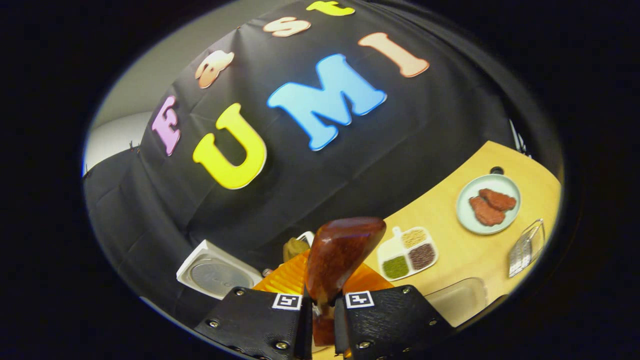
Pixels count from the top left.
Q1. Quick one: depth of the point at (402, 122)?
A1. Approx. 49.9 centimeters

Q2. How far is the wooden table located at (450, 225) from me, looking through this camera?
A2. Approx. 31.9 centimeters

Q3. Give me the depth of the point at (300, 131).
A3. Approx. 54.3 centimeters

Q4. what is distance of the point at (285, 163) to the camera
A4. Approx. 58.6 centimeters

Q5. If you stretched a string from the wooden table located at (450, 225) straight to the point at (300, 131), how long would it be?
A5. Approx. 58.4 centimeters

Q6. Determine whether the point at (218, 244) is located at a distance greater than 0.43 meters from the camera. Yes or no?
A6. Yes

